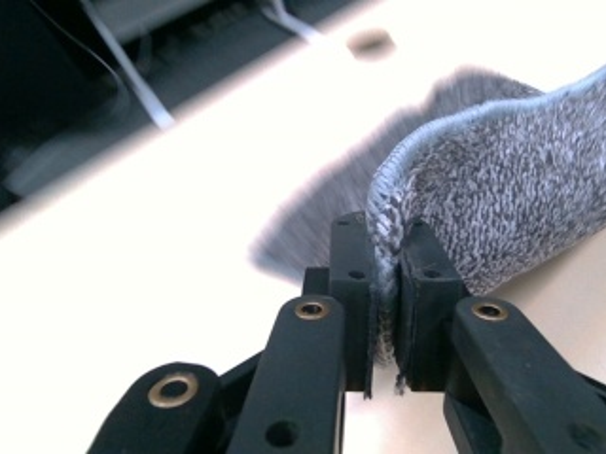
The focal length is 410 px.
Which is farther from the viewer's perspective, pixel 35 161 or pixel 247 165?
pixel 35 161

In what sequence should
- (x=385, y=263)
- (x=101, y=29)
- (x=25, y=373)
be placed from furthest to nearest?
(x=101, y=29) > (x=25, y=373) > (x=385, y=263)

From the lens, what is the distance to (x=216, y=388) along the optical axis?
2.34 inches

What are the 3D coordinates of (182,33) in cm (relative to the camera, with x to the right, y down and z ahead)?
(-59.2, -96.7, 210.1)

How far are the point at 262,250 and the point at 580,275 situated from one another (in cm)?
19.5

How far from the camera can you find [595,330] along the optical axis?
195mm

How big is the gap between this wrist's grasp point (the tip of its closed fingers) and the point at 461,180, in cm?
3.4

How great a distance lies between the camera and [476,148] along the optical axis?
0.120 meters

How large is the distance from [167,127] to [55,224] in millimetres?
131

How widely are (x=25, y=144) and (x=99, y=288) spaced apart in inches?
71.38

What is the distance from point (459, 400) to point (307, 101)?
34.4 cm

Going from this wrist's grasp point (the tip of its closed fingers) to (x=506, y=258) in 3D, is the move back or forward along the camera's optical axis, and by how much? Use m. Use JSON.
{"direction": "forward", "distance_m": 0.035}

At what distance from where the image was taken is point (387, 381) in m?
0.210

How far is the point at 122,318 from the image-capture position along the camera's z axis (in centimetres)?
28.3

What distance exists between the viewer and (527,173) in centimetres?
13.2

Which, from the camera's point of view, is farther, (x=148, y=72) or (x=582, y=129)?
(x=148, y=72)

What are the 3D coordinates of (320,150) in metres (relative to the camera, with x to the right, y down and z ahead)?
(0.015, -0.062, 0.335)

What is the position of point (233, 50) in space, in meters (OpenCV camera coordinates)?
(-0.301, -0.785, 1.853)

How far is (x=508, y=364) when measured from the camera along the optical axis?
0.057 metres

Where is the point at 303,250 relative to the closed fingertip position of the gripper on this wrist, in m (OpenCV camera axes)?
(-0.019, 0.014, 0.166)

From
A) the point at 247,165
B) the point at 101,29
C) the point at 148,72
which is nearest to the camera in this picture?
the point at 247,165

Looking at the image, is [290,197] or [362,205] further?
[290,197]

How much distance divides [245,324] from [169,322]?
0.052 m

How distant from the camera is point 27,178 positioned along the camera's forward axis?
5.316ft

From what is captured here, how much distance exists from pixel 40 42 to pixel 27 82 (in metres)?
0.172

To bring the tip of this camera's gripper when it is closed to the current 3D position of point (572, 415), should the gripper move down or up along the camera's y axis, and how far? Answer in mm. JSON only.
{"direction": "down", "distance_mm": 21}

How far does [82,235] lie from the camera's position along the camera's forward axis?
0.347 metres
